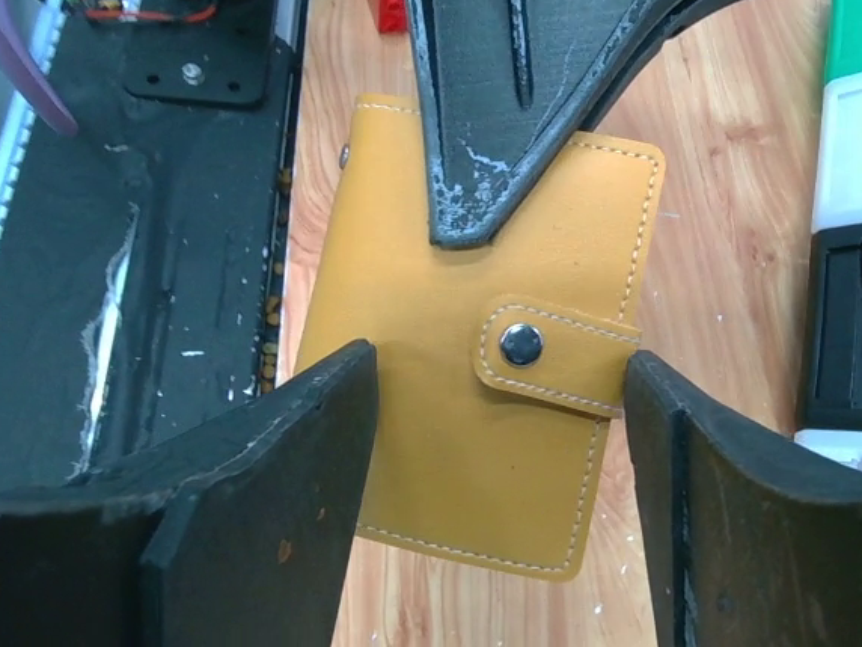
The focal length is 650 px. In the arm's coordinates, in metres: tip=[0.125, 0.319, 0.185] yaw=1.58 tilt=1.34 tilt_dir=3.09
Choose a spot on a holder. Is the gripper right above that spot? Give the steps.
Holder: pixel (473, 481)
Going straight down, the gripper lands at: (499, 359)
Error right in the image ≈ -0.003 m
Error up in the image ≈ -0.026 m
Image right, in the arm's axes = (cos(yaw), sin(yaw)) = (cos(1.58), sin(1.58)) = (-0.009, 1.000)
Image up, in the arm's axes = (-sin(yaw), cos(yaw)) = (-1.000, -0.009)
Move = error right × image right + error up × image up = -0.003 × (-0.009, 1.000) + (-0.026) × (-1.000, -0.009) = (0.026, -0.003) m
Target = tip + move = (0.125, 0.319) + (0.026, -0.003) = (0.151, 0.316) m
Length of the move = √(0.026² + (-0.003)²) = 0.026 m
Lined up (within 0.02 m)? 0.026 ≥ 0.02, so no
